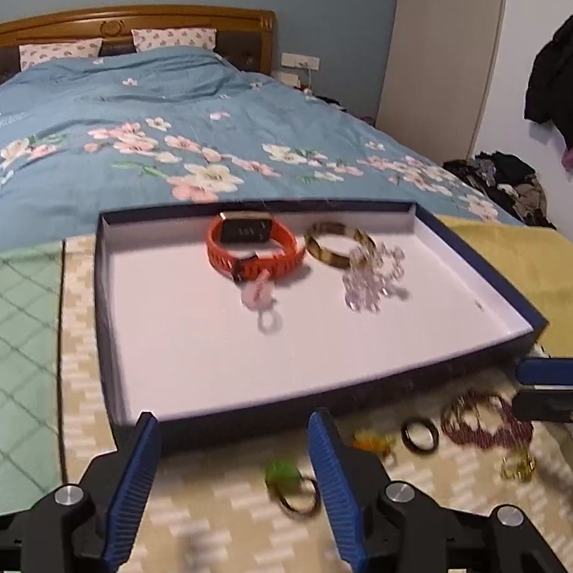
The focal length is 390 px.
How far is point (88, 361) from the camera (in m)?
0.20
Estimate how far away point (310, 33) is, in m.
1.87
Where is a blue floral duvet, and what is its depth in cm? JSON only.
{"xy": [74, 140], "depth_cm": 61.4}
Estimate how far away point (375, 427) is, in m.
0.19
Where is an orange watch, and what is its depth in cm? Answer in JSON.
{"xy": [231, 228], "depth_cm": 29.0}
